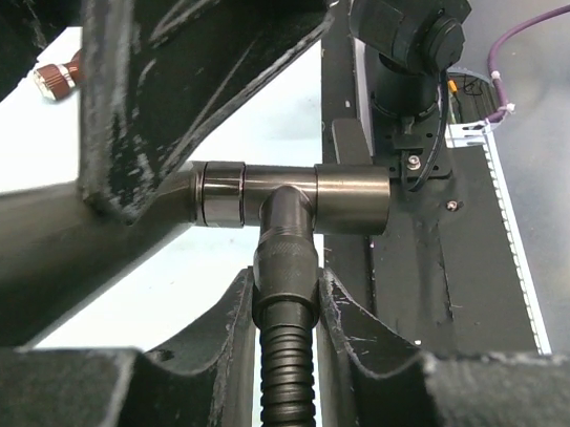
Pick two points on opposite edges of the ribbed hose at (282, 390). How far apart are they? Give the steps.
Physical size ≈ 1.4 cm
Edge pixels: (262, 390), (313, 390)
Size in pixels = 313 - 262 = 51 px
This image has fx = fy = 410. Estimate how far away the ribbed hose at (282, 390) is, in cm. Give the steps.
Depth = focal length × physical size / size in pixels = 410 × 1.4 / 51 = 11.3 cm
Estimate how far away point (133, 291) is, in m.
0.367
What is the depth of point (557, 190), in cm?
37.0
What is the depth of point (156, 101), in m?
0.086
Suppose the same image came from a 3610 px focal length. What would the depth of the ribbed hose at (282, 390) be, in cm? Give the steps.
Depth = focal length × physical size / size in pixels = 3610 × 1.4 / 51 = 99.1 cm
